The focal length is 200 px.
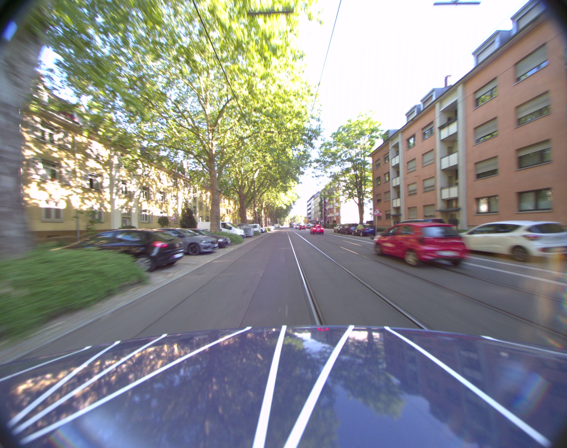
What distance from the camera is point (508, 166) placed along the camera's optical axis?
45.4ft

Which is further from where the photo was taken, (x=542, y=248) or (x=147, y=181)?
(x=147, y=181)

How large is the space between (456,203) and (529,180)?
5837mm

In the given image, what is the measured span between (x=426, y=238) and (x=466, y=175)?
16.5m

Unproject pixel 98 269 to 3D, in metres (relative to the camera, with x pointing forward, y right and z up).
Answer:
(4.50, -4.21, -0.98)

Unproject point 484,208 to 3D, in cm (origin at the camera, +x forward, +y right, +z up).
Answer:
(1603, 1610, 146)

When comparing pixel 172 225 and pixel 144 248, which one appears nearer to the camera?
pixel 144 248

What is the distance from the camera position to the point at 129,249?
6449 millimetres

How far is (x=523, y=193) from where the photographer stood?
13.0 m

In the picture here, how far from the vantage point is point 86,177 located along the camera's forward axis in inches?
698

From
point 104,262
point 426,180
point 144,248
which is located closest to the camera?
point 104,262

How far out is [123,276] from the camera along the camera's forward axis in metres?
5.02

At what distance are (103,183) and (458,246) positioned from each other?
26863 millimetres

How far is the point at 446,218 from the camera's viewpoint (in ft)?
63.5

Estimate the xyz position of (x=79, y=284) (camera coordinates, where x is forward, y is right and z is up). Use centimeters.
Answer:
(399, -411, -118)

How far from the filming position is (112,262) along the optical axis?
5.42 meters

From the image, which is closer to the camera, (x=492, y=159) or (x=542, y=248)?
(x=542, y=248)

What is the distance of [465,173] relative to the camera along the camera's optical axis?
17.0 meters

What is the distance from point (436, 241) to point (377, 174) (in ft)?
103

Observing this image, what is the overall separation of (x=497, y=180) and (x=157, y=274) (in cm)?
2205

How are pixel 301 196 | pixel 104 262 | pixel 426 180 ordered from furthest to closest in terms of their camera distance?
pixel 301 196
pixel 426 180
pixel 104 262

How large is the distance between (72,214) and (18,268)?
1773 cm

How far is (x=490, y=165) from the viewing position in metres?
15.3
